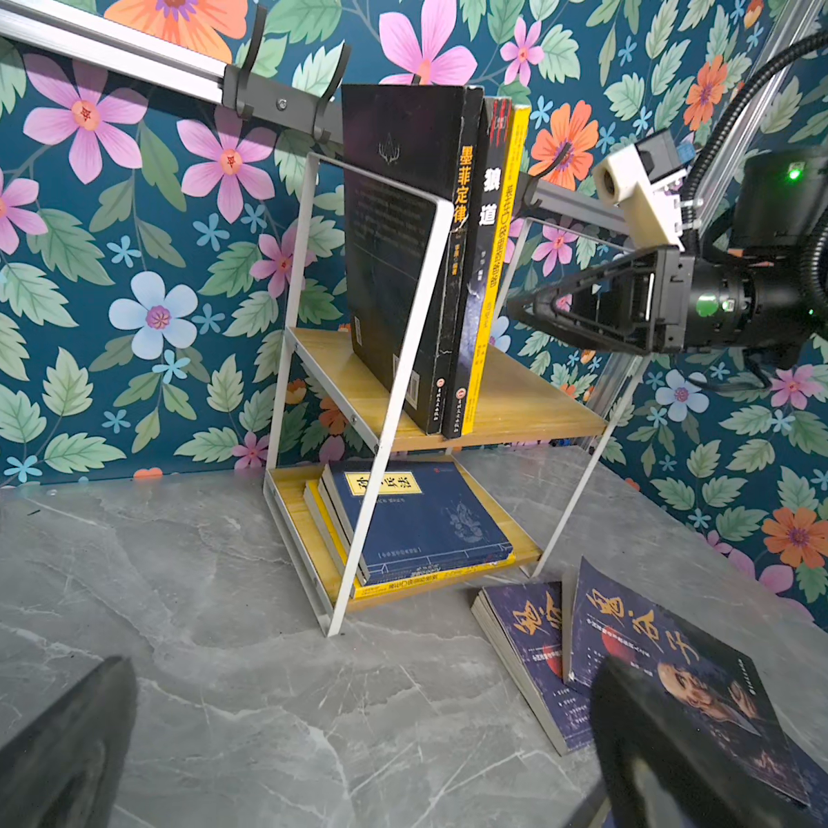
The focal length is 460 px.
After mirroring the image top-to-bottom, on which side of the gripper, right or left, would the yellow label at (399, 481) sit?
Right.

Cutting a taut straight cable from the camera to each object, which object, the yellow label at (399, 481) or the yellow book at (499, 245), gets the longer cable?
The yellow label.

